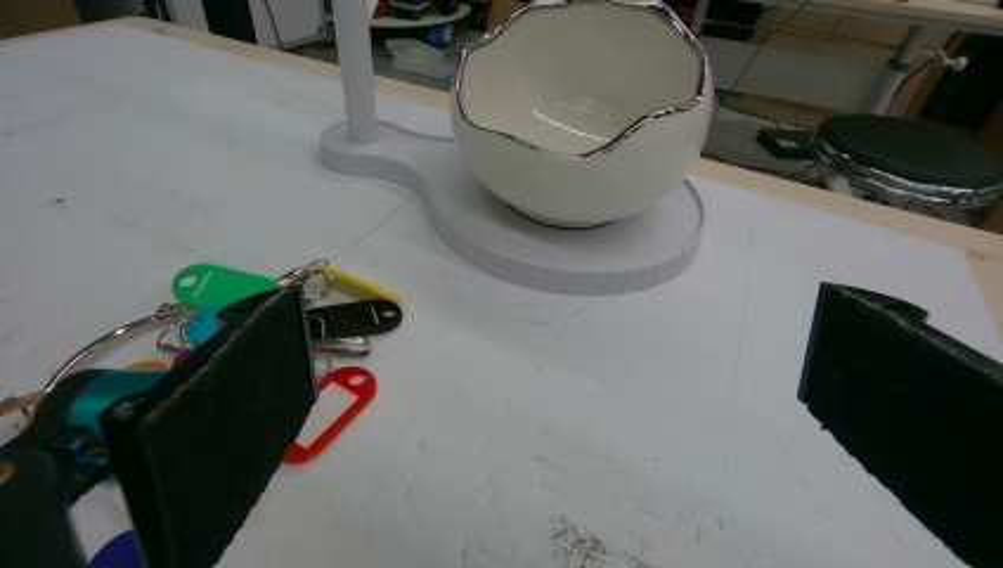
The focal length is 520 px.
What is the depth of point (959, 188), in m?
0.856
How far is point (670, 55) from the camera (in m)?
0.264
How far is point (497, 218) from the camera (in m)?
0.284
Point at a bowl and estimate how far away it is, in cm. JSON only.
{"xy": [583, 88], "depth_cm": 30.6}
